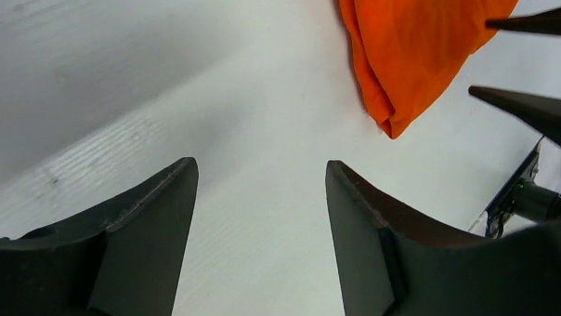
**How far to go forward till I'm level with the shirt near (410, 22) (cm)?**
Approximately 14.2 centimetres.

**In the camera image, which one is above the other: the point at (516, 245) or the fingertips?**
The fingertips appear above the point at (516, 245) in the camera image.

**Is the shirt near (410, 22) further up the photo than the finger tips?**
Yes.

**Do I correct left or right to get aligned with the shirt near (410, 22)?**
Going by the photo, right.

